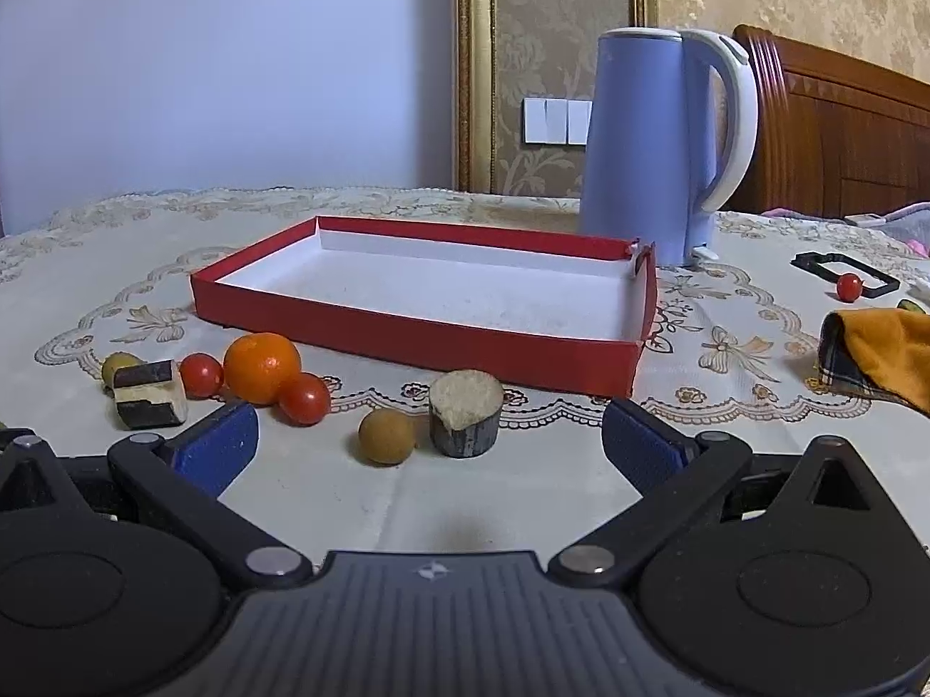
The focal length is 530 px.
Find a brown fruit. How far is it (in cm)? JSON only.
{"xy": [386, 436], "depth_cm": 23.0}
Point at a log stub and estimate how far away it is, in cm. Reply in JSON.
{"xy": [464, 422], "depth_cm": 22.7}
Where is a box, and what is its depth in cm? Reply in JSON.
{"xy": [423, 329], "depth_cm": 30.2}
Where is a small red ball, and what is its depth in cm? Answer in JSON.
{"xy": [848, 286], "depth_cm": 38.7}
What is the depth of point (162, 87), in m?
1.029
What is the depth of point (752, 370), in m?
0.297
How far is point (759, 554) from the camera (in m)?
0.050
